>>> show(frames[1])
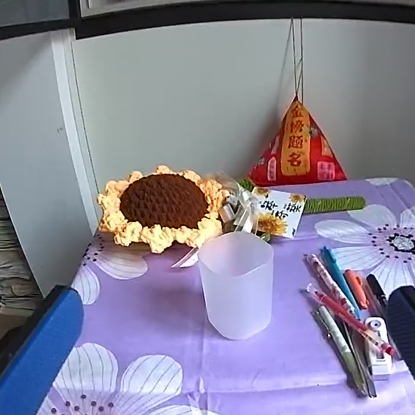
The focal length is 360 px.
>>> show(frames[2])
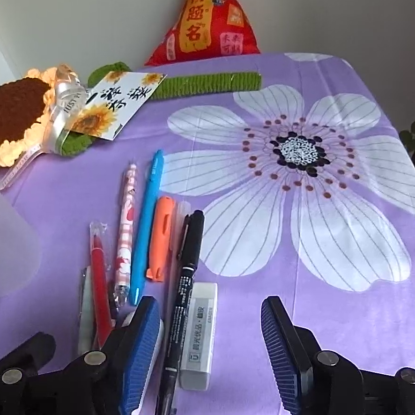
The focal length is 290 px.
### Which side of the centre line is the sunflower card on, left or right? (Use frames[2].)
Left

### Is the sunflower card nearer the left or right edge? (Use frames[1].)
Right

